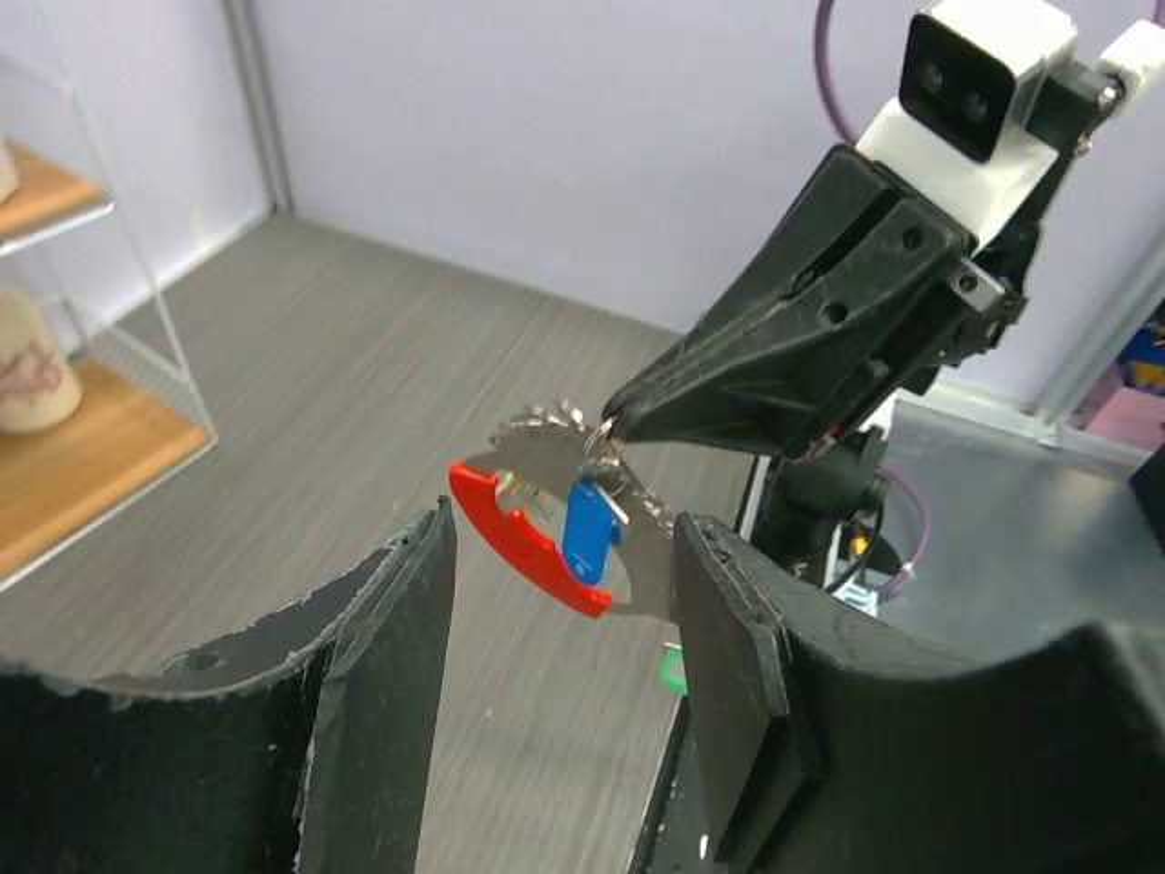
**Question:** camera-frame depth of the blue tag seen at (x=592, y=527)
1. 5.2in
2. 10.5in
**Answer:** 2.

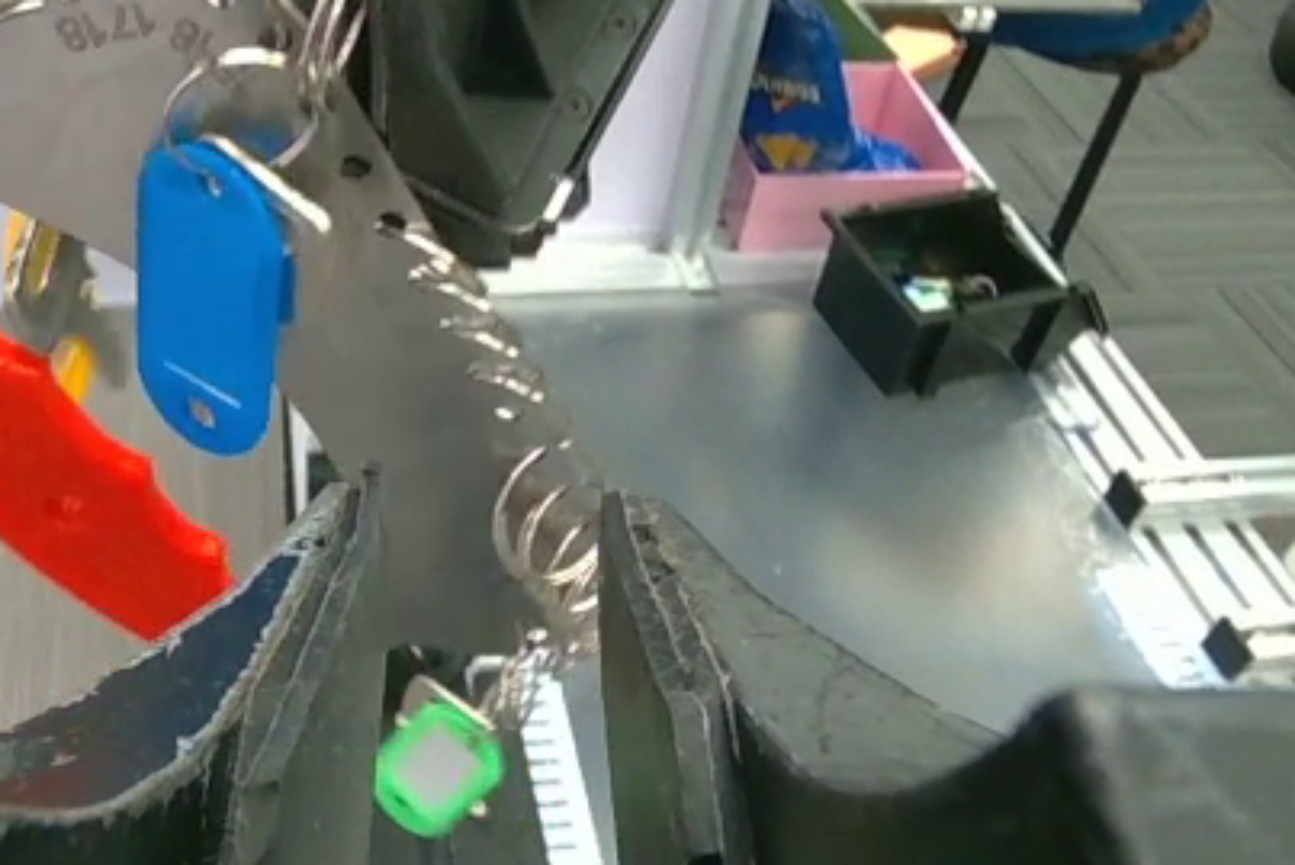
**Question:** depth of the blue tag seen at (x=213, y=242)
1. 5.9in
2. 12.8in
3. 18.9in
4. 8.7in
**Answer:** 1.

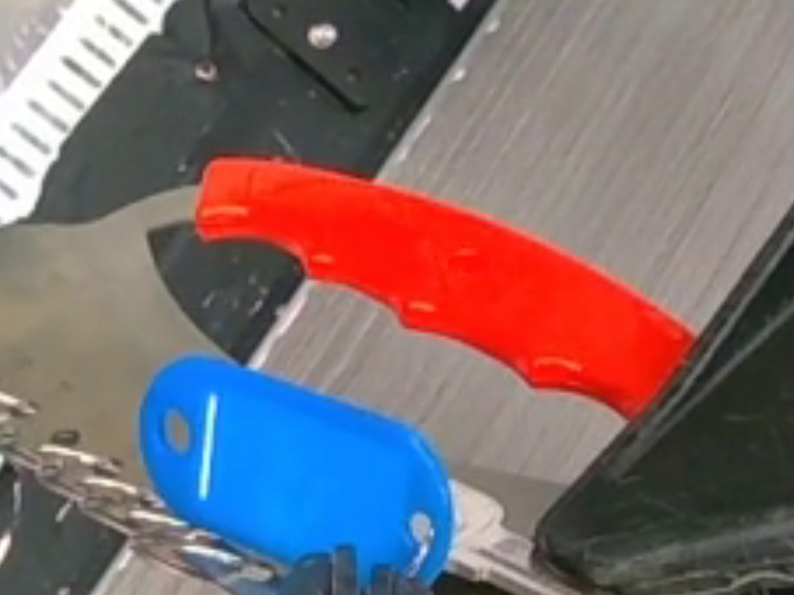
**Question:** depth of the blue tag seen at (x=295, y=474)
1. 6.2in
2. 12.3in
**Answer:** 1.

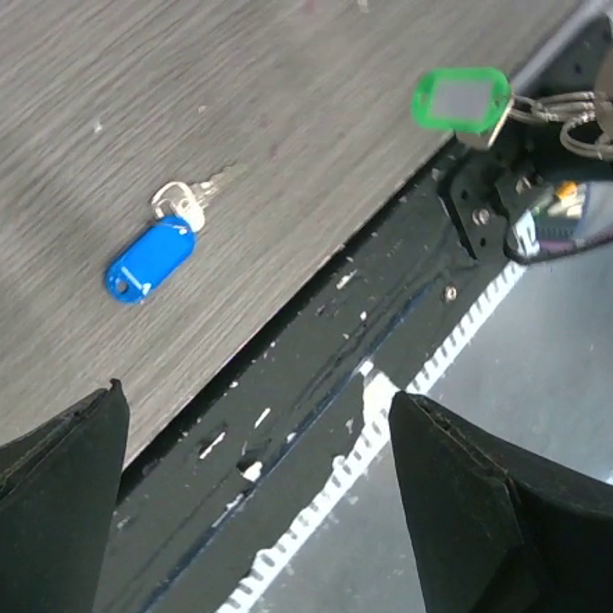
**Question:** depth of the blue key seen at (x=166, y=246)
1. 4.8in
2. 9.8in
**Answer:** 2.

